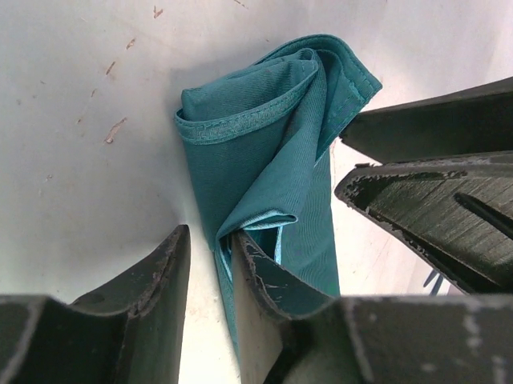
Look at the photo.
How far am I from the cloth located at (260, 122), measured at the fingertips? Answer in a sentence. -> Measured from the fingertips, the cloth is 5.3 centimetres away.
